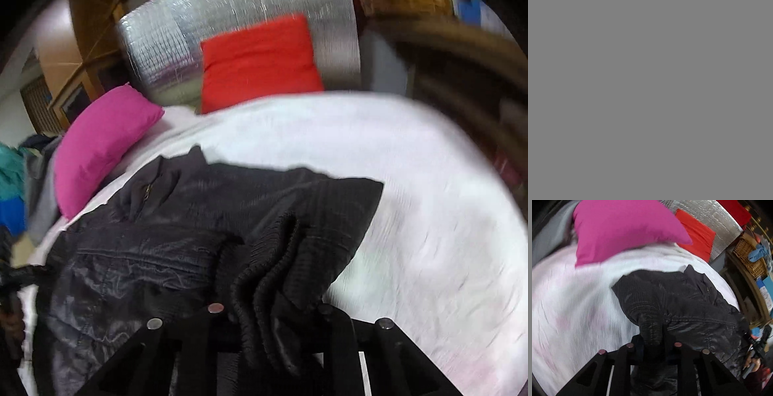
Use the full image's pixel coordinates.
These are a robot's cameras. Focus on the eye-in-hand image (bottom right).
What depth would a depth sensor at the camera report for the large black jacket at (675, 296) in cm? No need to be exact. Looks like 17 cm.
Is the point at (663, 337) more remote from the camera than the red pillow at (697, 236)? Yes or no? no
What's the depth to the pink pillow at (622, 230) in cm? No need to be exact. Roughly 15 cm from the viewpoint.
